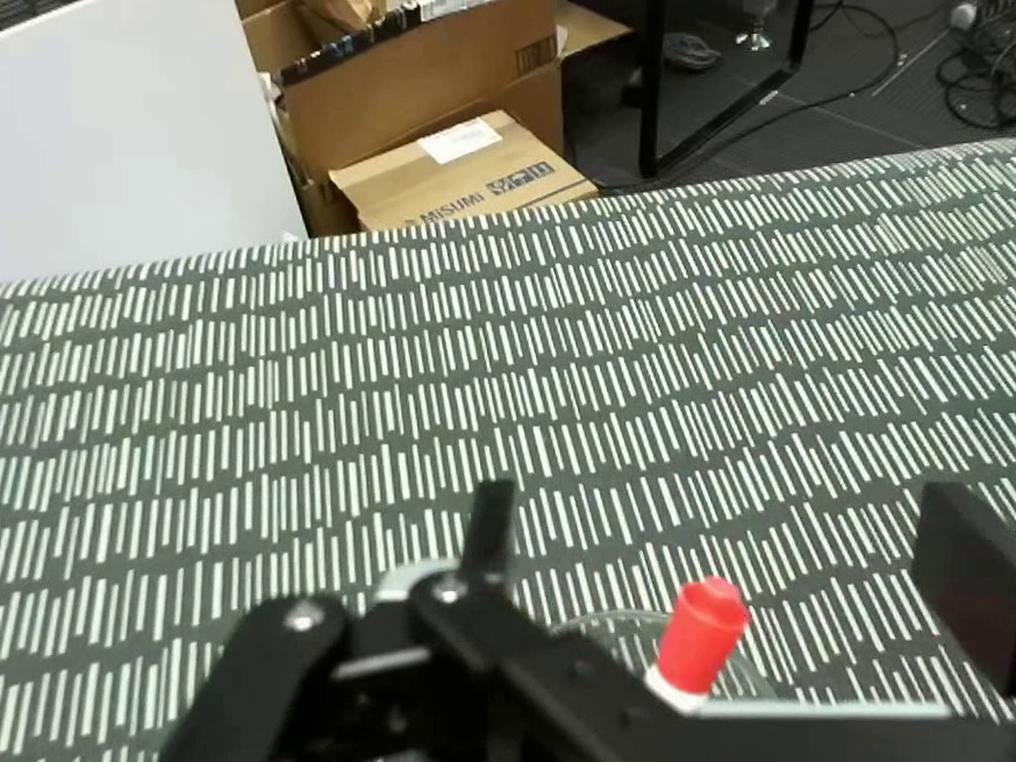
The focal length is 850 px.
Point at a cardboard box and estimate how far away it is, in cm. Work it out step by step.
Location: (479, 170)
Endpoints: (338, 189), (553, 152)
Span in the image = sqrt((553 - 338)^2 + (189 - 152)^2) = 218 px
Actual span: about 29.3 cm
Distance = focal length * actual span / span in the image = 850 * 29.3 / 218 = 114.2 cm
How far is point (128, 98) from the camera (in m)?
0.847
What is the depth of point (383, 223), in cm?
107.7
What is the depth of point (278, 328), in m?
0.427
